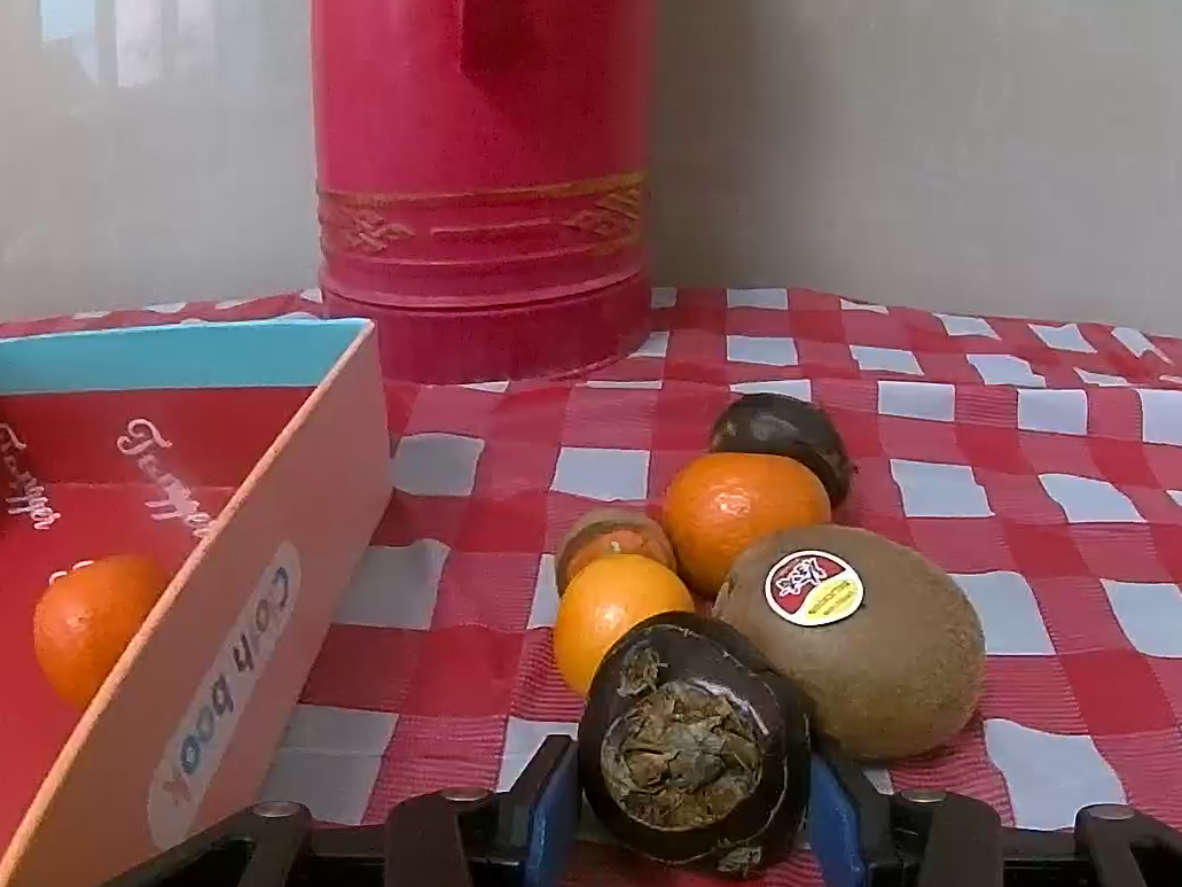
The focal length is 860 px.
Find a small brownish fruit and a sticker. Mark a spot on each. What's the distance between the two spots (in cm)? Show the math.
Small brownish fruit: pixel (617, 544), depth ≈ 19.5 cm
Sticker: pixel (814, 590), depth ≈ 16.1 cm
Gap across the image ≈ 4.1 cm
Depth gap = 19.5 - 16.1 = 3.4 cm
Distance = √(gap across the image² + depth gap²) = √(4.1² + 3.4²) = 5.3 cm
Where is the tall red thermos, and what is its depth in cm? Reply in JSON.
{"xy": [483, 59], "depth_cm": 25.2}
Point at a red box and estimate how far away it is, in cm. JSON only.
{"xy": [259, 598], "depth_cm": 15.7}
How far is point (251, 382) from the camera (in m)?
0.23
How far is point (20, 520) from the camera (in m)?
0.23
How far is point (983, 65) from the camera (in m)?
0.39
